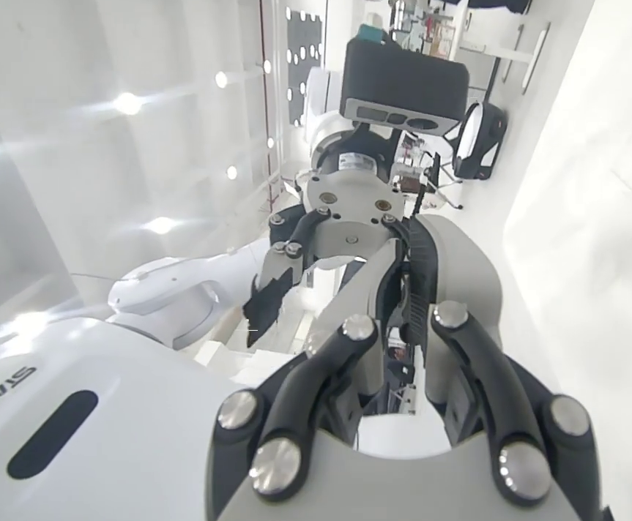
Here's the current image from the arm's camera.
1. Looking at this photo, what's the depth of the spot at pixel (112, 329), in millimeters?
457mm
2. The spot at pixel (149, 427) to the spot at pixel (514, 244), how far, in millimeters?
541mm
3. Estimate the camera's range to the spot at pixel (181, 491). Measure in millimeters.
349mm
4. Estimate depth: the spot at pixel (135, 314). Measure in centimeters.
55cm
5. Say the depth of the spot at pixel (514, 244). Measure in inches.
20in
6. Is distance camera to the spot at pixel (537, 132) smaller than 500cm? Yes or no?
yes
